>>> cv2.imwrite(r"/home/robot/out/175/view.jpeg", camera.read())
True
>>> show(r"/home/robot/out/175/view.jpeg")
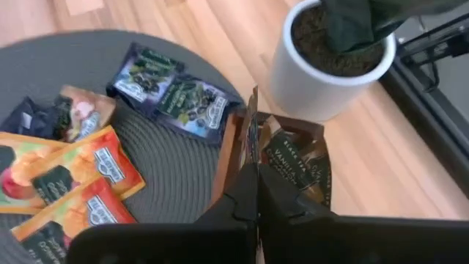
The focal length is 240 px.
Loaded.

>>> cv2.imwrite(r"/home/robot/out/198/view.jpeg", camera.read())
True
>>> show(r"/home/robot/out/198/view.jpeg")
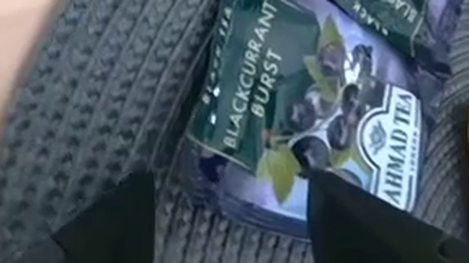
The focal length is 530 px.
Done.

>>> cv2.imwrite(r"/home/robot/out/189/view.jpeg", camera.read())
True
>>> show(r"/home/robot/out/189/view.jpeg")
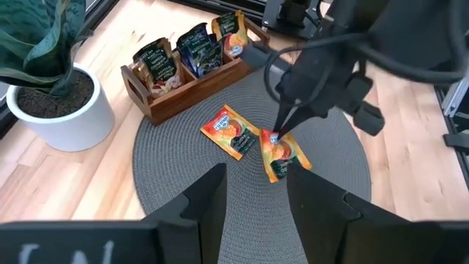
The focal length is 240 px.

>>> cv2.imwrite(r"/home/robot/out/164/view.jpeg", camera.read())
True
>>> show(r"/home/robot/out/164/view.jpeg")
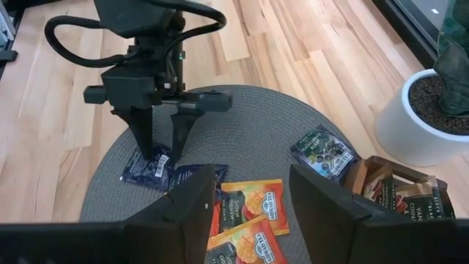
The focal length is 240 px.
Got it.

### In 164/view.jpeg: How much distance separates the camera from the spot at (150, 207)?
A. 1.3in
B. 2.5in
B. 2.5in

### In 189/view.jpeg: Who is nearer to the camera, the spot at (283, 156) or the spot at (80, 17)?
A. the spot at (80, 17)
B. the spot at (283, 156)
A. the spot at (80, 17)

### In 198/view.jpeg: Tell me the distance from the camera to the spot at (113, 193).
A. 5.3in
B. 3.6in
B. 3.6in

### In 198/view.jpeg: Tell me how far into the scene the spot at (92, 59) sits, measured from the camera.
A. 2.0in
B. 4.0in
B. 4.0in

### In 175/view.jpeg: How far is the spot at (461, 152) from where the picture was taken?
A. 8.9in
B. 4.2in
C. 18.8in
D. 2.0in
A. 8.9in

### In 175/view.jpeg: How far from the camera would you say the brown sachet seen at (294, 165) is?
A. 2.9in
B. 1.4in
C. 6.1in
C. 6.1in

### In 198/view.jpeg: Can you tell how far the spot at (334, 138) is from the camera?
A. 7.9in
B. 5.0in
B. 5.0in

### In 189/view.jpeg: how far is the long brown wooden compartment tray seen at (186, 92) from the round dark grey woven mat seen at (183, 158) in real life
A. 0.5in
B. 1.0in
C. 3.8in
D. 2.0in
C. 3.8in

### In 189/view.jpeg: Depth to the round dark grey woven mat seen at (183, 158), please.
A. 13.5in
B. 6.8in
A. 13.5in

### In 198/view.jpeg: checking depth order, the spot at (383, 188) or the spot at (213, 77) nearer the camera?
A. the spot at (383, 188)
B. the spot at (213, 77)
B. the spot at (213, 77)

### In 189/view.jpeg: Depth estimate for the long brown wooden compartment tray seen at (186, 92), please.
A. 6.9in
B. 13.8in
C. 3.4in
B. 13.8in

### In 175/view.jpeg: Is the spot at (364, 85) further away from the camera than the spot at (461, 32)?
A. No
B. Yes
A. No

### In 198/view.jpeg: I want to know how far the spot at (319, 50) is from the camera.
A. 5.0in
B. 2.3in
A. 5.0in

